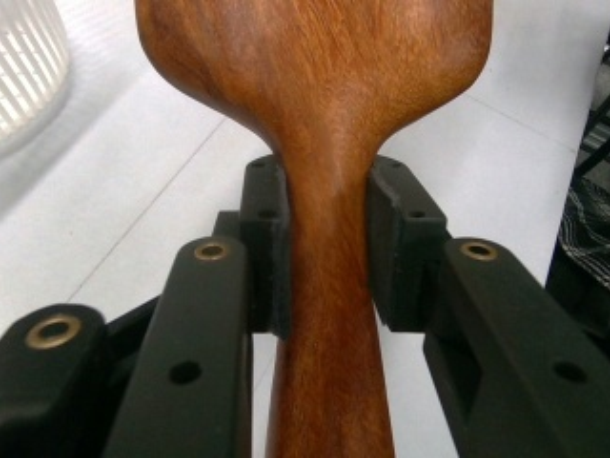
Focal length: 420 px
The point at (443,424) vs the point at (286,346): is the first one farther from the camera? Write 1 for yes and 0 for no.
1
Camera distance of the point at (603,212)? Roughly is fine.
roughly 13 inches
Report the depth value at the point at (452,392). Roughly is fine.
roughly 3 inches
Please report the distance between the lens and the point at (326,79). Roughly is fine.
roughly 3 inches
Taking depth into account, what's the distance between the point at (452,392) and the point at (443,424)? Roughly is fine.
roughly 5 inches
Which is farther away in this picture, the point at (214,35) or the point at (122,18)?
the point at (122,18)
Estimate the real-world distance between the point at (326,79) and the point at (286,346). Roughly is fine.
roughly 2 inches
